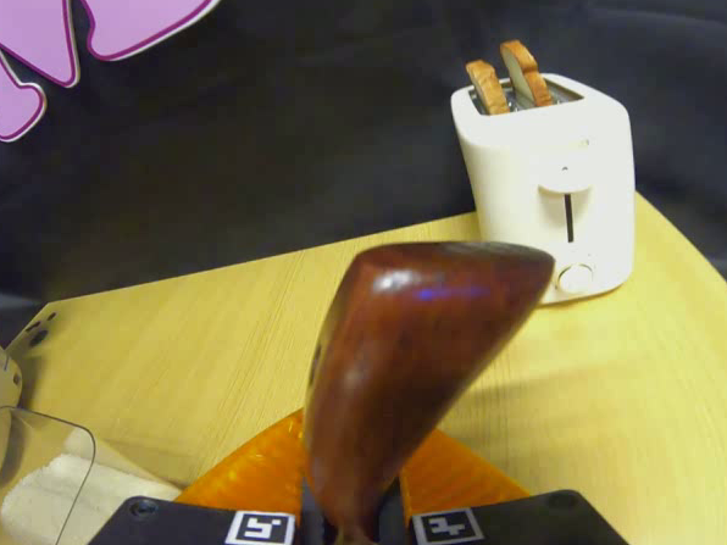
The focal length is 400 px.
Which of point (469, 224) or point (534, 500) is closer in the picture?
point (534, 500)

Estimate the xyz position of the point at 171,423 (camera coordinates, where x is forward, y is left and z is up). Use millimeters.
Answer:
(313, 177, -166)

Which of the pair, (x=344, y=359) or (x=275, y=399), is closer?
(x=344, y=359)

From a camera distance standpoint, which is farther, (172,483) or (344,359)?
(172,483)

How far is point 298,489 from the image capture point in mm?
87

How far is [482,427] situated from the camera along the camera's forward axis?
22.6 cm

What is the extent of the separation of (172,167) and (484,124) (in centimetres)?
34.3

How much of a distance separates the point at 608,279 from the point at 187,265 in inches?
20.64

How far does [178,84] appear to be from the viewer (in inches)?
12.37

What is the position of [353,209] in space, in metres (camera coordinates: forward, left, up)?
(0.456, 0.012, 0.085)

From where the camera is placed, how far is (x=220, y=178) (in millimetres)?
414

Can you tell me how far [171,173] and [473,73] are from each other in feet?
1.133

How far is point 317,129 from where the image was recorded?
14.72 inches

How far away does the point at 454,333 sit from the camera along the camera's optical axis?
59 mm

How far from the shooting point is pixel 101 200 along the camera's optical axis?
423 mm

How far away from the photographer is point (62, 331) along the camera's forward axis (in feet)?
1.797

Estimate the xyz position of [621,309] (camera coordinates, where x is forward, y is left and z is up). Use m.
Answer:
(0.256, -0.201, -0.036)

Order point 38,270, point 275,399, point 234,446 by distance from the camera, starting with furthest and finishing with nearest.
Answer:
1. point 38,270
2. point 275,399
3. point 234,446

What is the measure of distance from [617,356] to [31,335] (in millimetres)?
922

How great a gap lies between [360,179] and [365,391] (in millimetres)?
388

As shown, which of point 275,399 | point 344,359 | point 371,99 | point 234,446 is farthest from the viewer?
point 371,99

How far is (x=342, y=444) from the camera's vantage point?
6.9 centimetres

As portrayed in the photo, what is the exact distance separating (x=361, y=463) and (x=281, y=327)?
333 mm
